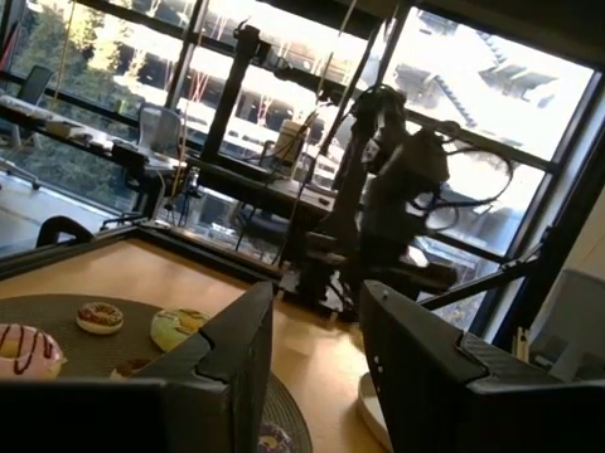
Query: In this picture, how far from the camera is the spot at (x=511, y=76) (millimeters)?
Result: 2413mm
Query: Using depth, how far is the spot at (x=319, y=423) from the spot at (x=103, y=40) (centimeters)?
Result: 286.2cm
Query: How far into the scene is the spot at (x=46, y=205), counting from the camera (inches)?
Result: 94.2in
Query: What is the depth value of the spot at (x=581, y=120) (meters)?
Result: 2.339m
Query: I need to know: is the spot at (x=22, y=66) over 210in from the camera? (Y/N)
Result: N
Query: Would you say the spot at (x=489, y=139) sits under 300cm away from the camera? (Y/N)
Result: Y
